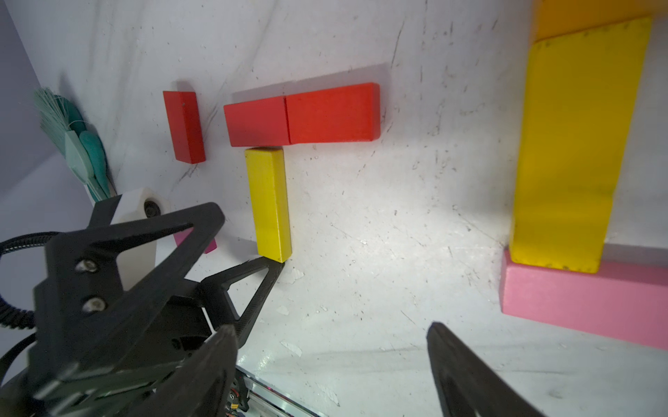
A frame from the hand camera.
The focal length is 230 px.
Query: What forward distance along the tool axis separates the fingertips from the longer yellow block at column 574, row 144 (millimeters)? Reply in plain English.
Result: Around 31 millimetres to go.
Query: Align with the orange block at column 586, row 14: left or right? Reply in plain English.
Result: My answer: right.
Query: Whether the longer yellow block at column 574, row 144 is to the gripper's right.
Result: yes
Query: How far away does the orange block at column 586, row 14 sit from the point where this was shot (millimeters)? Reply in plain English.
Result: Depth: 81 millimetres.
Query: What's the end-effector-frame vertical offset between the gripper's line and the orange block at column 586, row 14 (millimeters)? Reply in plain English.
Result: Go 107 millimetres up.
